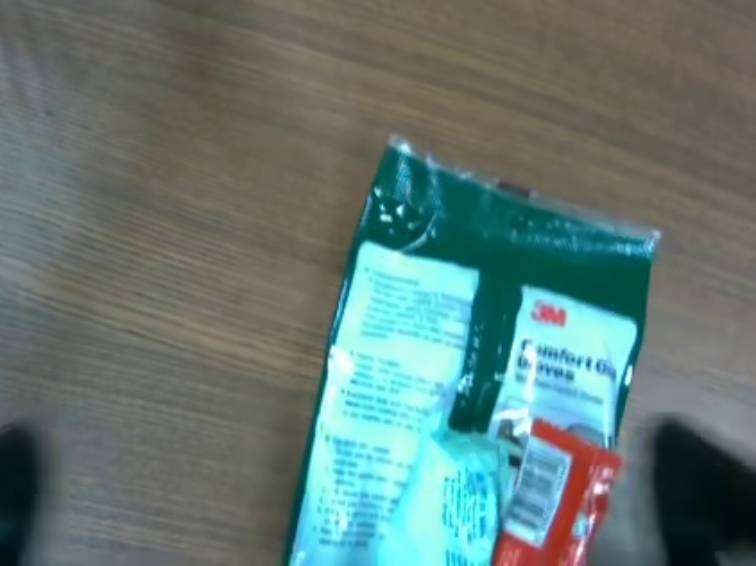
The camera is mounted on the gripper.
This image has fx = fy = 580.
What's the approach distance from the fingertips to the red tube-like pack located at column 556, row 495? Reply in plain English. 6.8cm ahead.
tcp to the green packet located at column 484, row 351 along the approach axis, how far
Reply in plain English. Estimated 12.3cm.
Up or down, and how much, to bring the fingers in line with the red tube-like pack located at column 556, row 495 in the wrist camera picture? Reply in plain English. 9.0cm down in the wrist view.
With a tolerance of 5.1cm, is the gripper pointed at the green packet located at column 484, row 351? Nope
How far do the fingertips need to slide left or right to match up with the red tube-like pack located at column 556, row 495? Reply in plain English. It's 6.8cm right.
